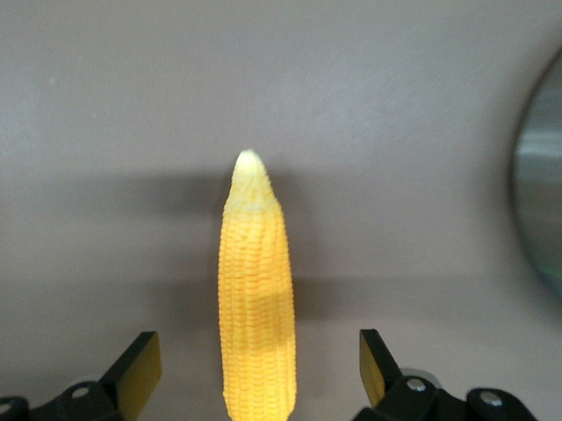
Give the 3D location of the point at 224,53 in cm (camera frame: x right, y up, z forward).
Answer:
(-3.7, 9.9, 21.2)

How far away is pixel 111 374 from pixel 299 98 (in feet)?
0.579

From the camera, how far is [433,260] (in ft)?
0.763

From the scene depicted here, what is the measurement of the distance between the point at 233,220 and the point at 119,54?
13.0 centimetres

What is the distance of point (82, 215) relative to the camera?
23.3cm

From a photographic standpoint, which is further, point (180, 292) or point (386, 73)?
point (180, 292)

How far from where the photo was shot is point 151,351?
14.1 centimetres

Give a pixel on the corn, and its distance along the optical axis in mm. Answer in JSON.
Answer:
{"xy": [257, 290], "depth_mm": 193}

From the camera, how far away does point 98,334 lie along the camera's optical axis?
0.248m

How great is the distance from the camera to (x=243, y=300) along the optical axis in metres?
0.194

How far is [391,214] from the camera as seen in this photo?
0.228 metres

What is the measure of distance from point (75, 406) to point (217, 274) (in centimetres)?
14.3

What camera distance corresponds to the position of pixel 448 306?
238 mm

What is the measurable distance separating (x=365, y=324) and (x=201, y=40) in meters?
0.220

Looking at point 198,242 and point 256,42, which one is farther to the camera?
point 198,242

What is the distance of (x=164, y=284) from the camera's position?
240 millimetres

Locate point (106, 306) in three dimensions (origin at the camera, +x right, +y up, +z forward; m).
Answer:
(-0.128, -0.069, 0.244)
